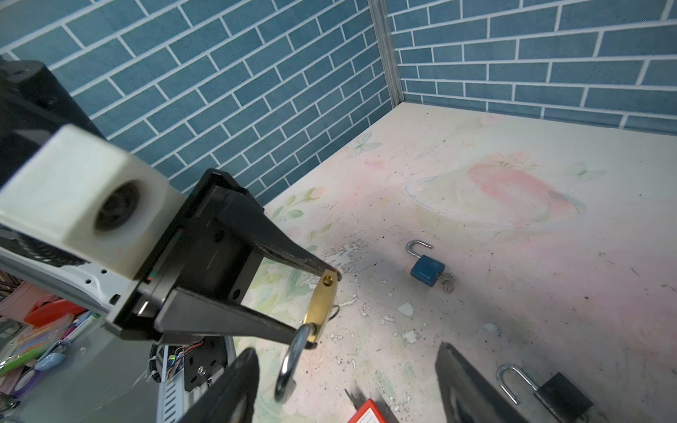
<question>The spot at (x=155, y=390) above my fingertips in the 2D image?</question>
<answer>no</answer>
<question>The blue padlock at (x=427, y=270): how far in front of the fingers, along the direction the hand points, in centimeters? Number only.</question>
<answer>21.5</answer>
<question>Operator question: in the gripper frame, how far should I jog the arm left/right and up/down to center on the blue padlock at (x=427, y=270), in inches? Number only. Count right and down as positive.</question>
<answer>[+4.8, +5.0]</answer>
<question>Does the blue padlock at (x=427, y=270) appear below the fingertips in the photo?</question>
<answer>no</answer>
